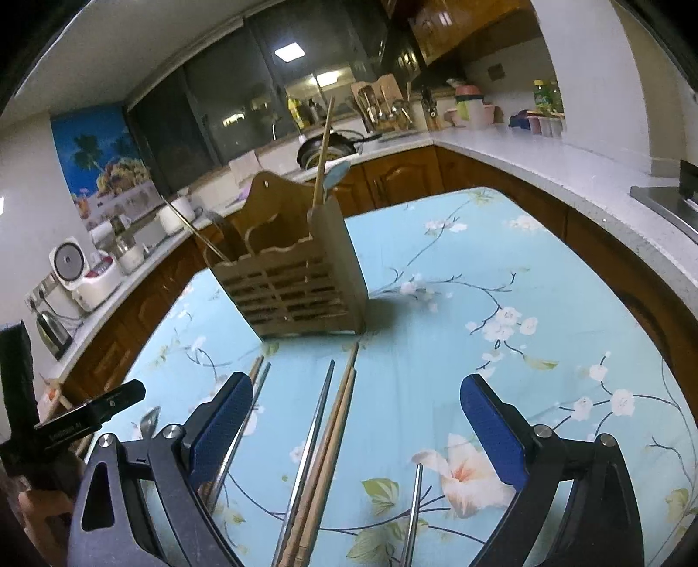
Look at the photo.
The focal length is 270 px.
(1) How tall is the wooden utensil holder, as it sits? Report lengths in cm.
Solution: Approx. 16.0 cm
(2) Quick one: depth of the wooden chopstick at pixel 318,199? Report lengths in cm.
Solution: Approx. 23.2 cm
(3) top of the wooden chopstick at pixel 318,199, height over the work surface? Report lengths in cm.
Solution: Approx. 18.3 cm
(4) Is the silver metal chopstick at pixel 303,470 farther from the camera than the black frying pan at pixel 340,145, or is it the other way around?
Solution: The black frying pan
